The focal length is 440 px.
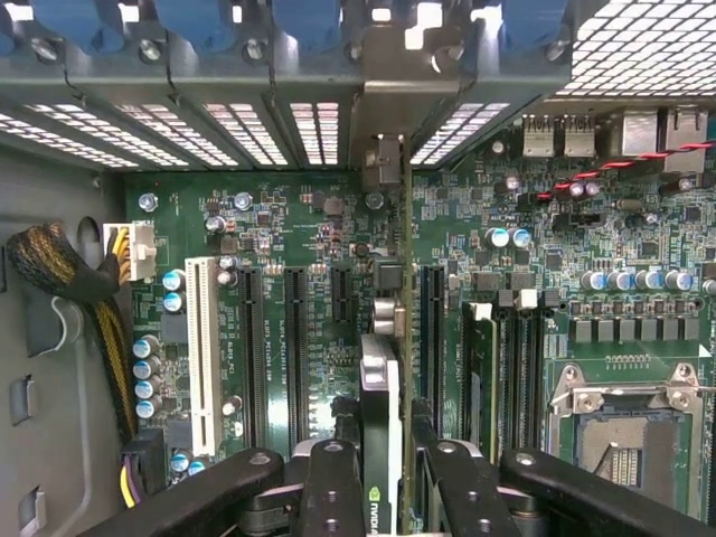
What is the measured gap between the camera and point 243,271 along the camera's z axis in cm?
19.4

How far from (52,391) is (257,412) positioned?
81 mm

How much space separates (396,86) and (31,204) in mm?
129

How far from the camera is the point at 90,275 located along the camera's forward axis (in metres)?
0.138

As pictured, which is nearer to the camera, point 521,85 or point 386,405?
point 521,85

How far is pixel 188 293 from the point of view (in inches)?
7.35

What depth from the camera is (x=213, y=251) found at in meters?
0.197

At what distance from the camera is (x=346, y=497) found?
3.30 inches

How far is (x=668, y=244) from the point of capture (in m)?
0.205

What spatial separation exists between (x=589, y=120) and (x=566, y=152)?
0.054 ft

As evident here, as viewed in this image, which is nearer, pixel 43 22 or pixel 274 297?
pixel 43 22

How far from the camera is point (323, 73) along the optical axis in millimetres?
89

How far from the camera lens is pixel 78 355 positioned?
170 millimetres

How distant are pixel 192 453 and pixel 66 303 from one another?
8.9 cm

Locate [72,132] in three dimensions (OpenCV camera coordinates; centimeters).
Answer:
(-8.1, -4.0, 12.4)

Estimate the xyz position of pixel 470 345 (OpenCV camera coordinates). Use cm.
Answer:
(5.1, 3.2, 19.8)

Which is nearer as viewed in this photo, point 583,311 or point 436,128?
point 436,128

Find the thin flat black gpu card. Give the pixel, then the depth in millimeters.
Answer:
(380, 391), 133 millimeters
